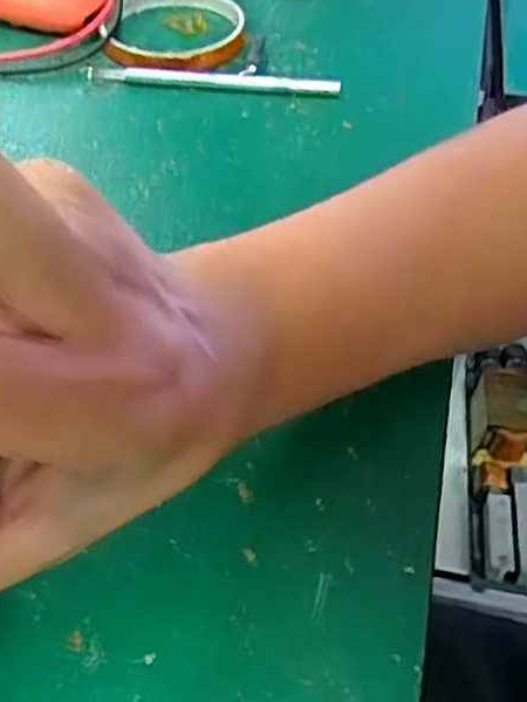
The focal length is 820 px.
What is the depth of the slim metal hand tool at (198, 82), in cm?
42.7
